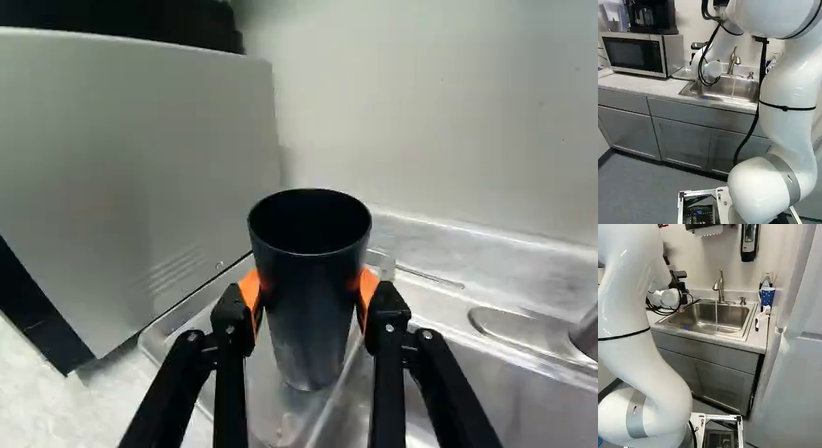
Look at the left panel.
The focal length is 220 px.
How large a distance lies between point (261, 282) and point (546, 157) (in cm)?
38.6

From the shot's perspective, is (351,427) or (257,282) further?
(351,427)

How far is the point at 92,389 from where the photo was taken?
9.33 inches

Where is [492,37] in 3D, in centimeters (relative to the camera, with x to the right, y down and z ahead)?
(22.2, -23.4, 25.8)

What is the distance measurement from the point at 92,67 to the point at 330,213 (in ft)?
0.749

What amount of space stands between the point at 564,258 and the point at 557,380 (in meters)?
0.158

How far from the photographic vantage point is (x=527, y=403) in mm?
234

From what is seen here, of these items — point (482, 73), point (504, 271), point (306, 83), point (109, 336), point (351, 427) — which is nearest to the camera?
point (351, 427)

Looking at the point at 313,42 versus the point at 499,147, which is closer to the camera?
the point at 499,147

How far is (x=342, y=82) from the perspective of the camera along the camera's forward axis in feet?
1.195

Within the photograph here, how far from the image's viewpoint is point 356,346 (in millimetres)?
250

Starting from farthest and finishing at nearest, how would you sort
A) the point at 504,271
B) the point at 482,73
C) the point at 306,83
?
the point at 306,83, the point at 504,271, the point at 482,73

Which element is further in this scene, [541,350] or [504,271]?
[504,271]

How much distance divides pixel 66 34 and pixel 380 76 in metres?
0.353

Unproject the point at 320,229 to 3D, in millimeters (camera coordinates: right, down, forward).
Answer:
(9, -3, 167)

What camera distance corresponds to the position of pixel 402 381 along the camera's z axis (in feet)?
0.322

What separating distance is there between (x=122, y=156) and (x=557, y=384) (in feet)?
1.699

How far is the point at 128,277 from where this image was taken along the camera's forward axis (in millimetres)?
243

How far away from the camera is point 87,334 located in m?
0.221

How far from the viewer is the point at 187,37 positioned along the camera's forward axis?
259mm

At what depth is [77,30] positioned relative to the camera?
0.581 feet

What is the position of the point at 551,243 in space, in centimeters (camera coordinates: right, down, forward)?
(34.0, 1.5, 30.3)

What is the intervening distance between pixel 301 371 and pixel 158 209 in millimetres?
226
